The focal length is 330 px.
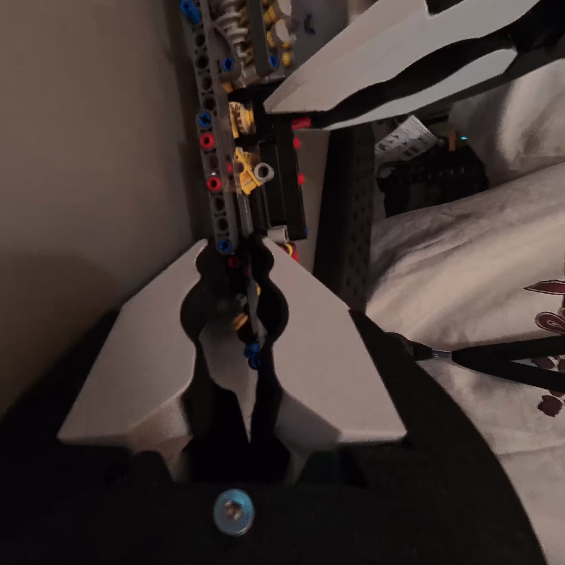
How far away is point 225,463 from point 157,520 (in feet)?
0.378

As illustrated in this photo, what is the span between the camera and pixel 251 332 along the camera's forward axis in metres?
0.147

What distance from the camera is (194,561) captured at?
4.4 cm

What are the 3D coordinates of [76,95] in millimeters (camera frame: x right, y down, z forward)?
(-69, -62, 102)

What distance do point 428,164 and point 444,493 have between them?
0.657 meters

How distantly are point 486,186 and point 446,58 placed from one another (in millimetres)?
418

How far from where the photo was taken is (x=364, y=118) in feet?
0.515

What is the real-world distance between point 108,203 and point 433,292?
1.110 feet

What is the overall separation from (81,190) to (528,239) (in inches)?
15.35

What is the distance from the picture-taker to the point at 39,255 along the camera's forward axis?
91 mm

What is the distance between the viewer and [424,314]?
0.371 m

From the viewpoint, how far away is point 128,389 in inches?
2.71

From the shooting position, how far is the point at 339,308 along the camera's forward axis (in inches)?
3.94

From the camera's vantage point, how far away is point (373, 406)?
0.073 metres

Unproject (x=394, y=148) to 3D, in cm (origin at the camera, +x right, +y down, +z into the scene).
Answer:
(18.3, -22.7, 59.7)

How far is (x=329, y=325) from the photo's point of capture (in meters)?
0.093

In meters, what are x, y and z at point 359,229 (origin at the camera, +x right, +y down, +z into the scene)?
(0.070, -0.050, 0.332)
